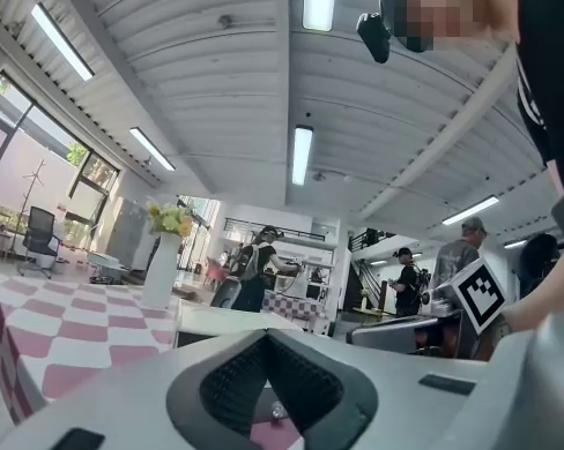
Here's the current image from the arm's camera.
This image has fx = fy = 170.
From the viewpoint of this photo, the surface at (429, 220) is 373.4 cm away.
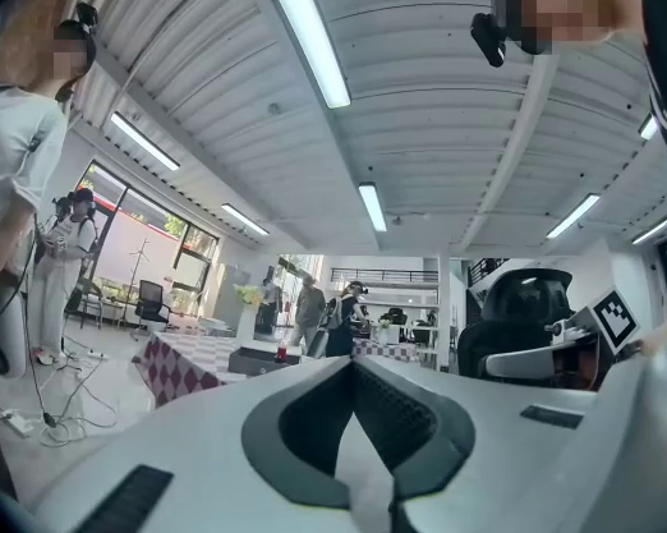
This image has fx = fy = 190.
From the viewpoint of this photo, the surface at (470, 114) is 127.3 cm away.
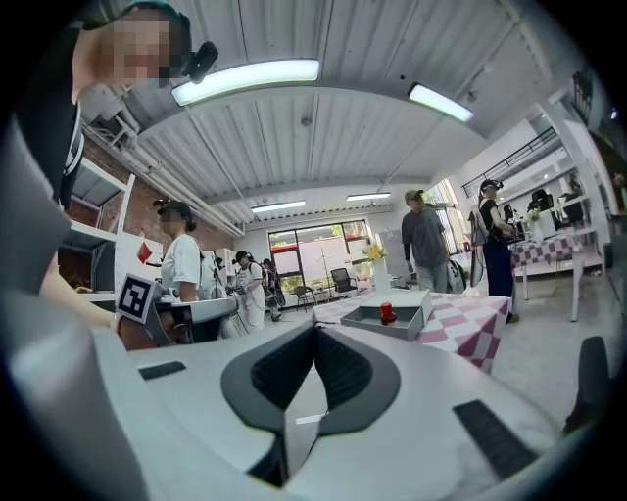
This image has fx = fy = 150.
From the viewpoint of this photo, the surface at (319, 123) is 169.7 cm away.
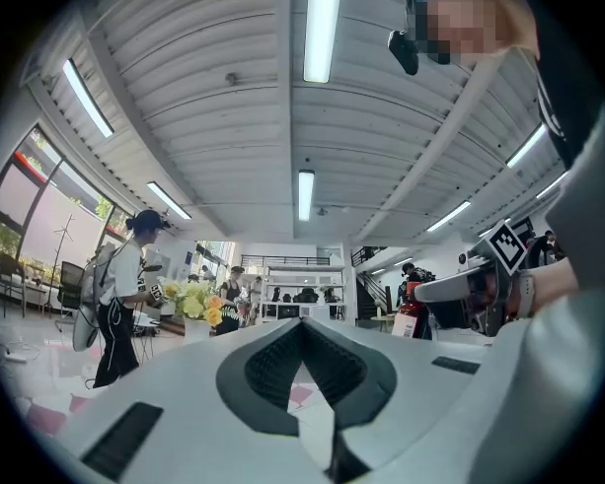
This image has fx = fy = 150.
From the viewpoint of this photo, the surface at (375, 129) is 146.3 cm away.
